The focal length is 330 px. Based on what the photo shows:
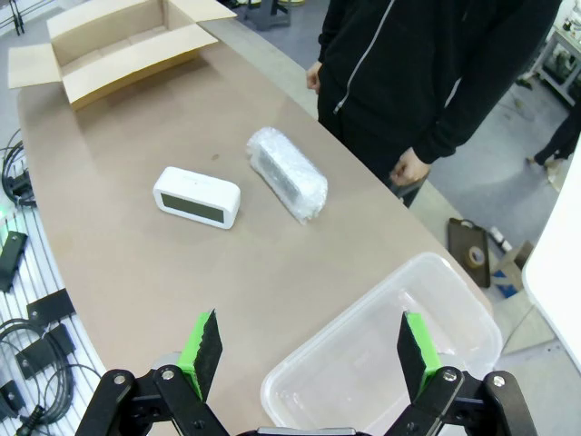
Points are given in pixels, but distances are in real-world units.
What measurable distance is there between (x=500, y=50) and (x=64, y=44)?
3.474 feet

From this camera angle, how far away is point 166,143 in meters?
0.62

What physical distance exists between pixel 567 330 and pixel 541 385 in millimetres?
1271

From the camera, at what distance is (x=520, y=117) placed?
101.50 inches

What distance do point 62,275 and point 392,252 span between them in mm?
580

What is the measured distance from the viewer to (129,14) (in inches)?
28.95

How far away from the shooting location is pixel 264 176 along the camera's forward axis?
596 mm

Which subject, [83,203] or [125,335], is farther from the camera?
[83,203]

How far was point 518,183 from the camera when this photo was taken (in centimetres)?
209.2

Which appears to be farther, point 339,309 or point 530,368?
point 530,368

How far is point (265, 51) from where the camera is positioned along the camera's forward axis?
7.411 ft

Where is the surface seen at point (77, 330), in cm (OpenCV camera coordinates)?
(-43.3, 21.5, 54.9)

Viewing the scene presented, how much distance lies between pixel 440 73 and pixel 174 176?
554 mm

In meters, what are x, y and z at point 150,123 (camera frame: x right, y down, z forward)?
(-0.300, -0.213, 0.638)

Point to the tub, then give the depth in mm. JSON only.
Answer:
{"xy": [458, 313], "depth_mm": 468}

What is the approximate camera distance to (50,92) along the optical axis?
2.159 ft

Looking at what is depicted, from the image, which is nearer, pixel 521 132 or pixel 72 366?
pixel 72 366

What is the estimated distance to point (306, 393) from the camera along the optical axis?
17.28 inches
